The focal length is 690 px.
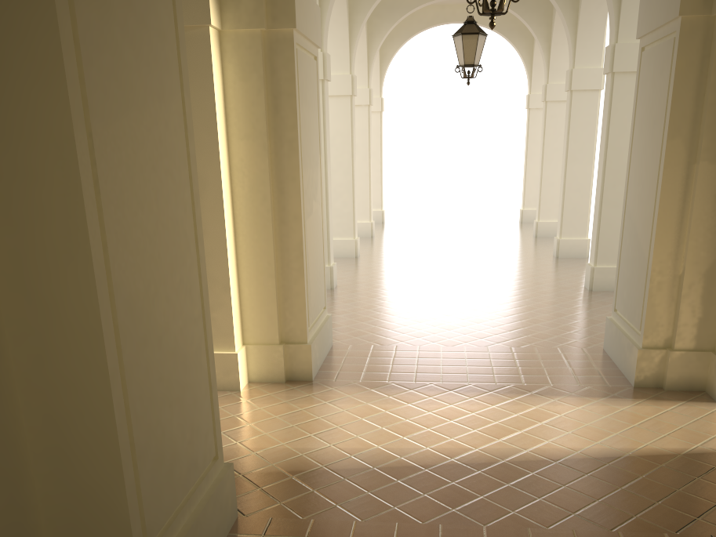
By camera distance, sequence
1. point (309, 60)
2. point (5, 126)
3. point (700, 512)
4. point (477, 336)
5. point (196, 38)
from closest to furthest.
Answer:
point (5, 126), point (700, 512), point (196, 38), point (309, 60), point (477, 336)

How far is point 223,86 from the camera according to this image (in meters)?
7.18

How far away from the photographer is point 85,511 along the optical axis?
10.4ft

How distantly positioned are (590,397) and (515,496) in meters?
2.43

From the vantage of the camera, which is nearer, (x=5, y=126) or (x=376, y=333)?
(x=5, y=126)

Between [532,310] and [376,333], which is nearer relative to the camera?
[376,333]

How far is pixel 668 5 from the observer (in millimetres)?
6985

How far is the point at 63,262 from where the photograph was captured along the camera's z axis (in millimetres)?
2973

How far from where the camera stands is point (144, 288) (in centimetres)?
345

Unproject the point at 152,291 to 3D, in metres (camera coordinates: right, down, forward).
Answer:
(-1.05, 0.12, 3.55)

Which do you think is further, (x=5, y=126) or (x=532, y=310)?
(x=532, y=310)

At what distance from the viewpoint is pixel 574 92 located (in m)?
15.5

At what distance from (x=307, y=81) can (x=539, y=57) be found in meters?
16.6

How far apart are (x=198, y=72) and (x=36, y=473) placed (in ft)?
15.2

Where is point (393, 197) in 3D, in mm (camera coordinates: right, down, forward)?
(1803, -3508, 36004)

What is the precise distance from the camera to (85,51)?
3002 millimetres

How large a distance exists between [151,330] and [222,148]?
152 inches

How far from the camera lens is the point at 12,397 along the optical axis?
307cm

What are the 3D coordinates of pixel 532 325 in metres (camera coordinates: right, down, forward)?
(2.52, 0.82, 9.91)

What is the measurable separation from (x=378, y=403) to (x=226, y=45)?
3793 millimetres

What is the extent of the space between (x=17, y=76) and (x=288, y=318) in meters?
4.95

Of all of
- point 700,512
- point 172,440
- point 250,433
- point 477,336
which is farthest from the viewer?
point 477,336

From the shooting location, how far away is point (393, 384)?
7.47 m
